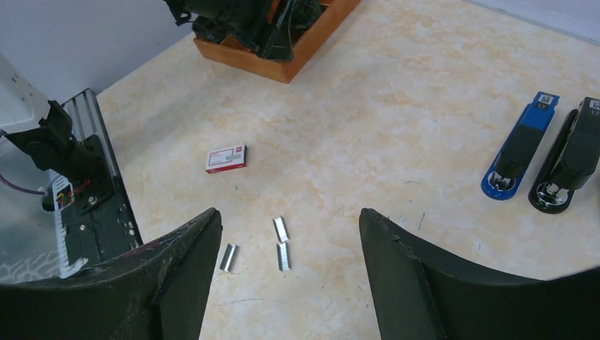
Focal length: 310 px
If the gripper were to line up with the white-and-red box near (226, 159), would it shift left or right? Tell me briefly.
I'd say left.
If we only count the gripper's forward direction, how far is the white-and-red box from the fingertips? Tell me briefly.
Still 0.259 m.
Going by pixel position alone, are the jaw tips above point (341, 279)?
Yes.
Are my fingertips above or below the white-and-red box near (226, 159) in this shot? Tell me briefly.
In the shot, the fingertips are below the white-and-red box near (226, 159).
